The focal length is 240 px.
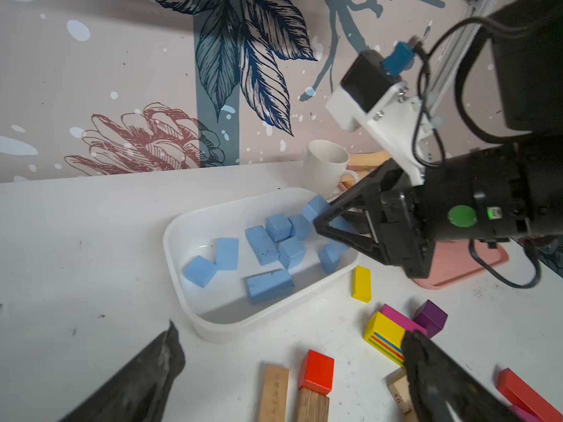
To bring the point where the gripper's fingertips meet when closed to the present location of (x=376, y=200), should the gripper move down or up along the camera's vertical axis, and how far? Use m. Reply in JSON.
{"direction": "up", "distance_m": 0.056}

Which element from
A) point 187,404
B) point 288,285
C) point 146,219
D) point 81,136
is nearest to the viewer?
point 187,404

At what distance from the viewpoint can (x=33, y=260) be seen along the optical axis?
0.302 m

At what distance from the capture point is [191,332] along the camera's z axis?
27.8 cm

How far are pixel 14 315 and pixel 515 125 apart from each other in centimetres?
45.4

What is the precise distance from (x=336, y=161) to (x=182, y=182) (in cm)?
30.3

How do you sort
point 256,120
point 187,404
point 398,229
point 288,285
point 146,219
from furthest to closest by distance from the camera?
point 256,120, point 146,219, point 288,285, point 187,404, point 398,229

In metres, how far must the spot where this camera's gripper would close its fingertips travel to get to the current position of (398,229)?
0.110

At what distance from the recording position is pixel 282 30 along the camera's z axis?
441 millimetres

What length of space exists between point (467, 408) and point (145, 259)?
35.8 centimetres

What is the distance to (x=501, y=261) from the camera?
45.9 centimetres

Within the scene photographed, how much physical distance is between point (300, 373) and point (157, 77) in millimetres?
464

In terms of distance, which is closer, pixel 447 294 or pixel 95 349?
pixel 95 349

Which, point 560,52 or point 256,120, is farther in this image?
point 256,120

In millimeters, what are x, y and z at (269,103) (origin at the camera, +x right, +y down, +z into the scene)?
(-26, -221, 519)

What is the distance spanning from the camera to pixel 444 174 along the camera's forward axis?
159 mm

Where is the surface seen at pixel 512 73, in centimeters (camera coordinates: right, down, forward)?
(11.9, -6.6, 11.6)

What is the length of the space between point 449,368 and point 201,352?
0.260 metres

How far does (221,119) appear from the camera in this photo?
0.492 m

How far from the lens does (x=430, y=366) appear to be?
0.253ft

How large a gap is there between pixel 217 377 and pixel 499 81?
12.66 inches

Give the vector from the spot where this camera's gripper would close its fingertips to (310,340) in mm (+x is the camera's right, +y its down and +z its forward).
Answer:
(33, 102, 200)

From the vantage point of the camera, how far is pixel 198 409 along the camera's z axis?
232mm

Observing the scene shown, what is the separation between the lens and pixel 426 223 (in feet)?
0.548

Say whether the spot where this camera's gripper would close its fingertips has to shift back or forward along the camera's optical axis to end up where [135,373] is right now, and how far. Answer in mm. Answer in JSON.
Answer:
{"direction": "back", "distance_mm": 23}

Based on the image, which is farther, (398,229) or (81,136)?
(81,136)

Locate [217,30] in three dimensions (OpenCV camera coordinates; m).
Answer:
(-0.108, -0.286, 0.399)
